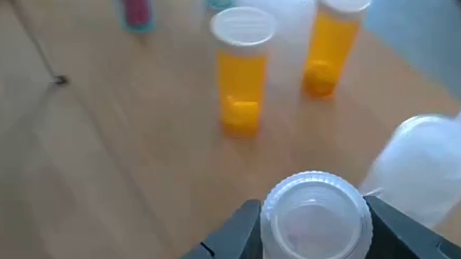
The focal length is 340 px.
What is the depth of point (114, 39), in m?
0.214
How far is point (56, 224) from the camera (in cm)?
28.5
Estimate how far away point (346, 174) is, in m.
0.175
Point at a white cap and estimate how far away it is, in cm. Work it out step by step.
Pixel: (243, 25)
Edges: (211, 31), (274, 31)
Size in pixels = 274 − 211 = 63 px
Real size ≈ 2.6 cm
Distance from the camera = focal length × real size / size in pixels = 340 × 2.6 / 63 = 14.0 cm
